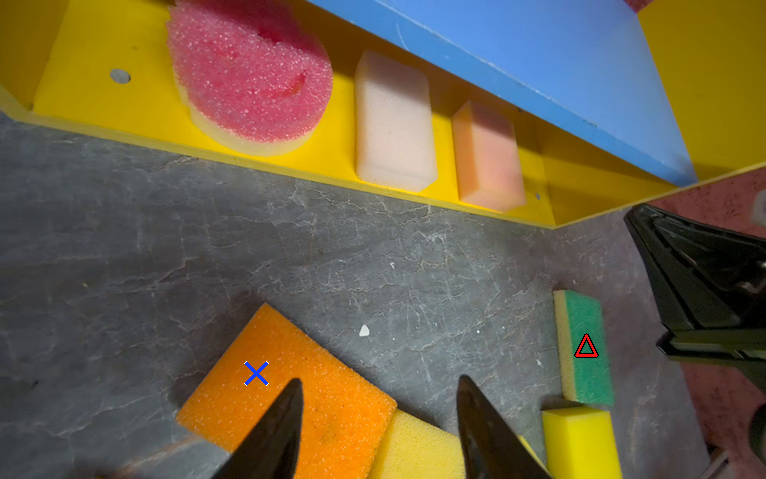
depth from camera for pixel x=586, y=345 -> 322 mm
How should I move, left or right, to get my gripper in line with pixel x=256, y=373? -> Left
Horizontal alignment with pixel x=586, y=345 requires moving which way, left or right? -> Right
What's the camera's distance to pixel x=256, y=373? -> 163 mm
